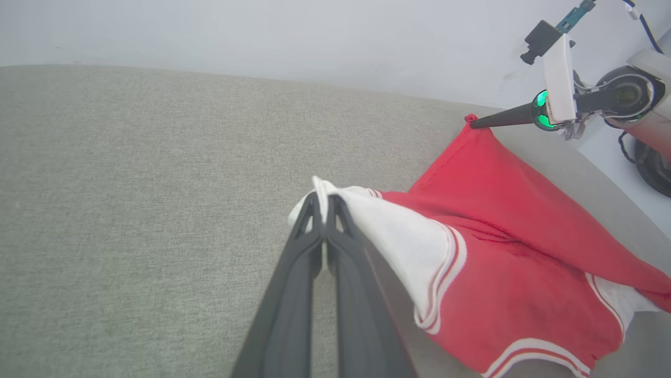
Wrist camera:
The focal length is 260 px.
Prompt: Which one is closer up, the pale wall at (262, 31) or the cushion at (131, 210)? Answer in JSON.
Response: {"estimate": "cushion"}

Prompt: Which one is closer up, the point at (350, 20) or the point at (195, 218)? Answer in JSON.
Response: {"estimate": "point at (195, 218)"}

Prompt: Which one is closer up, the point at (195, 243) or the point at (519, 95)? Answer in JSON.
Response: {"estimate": "point at (195, 243)"}

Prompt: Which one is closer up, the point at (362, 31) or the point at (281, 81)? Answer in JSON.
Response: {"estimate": "point at (281, 81)"}

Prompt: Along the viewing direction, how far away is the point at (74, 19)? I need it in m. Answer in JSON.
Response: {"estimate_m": 0.446}

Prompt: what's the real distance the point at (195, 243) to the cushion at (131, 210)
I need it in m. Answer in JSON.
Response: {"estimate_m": 0.062}

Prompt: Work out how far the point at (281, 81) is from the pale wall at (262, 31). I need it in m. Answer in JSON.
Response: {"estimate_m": 0.194}

